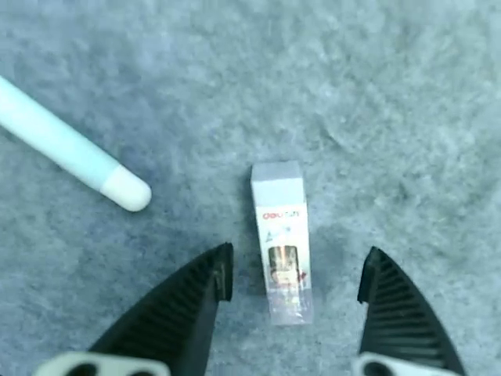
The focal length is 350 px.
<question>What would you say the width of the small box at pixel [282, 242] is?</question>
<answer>0.017 m</answer>
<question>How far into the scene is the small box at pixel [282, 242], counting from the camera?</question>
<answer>0.120 m</answer>
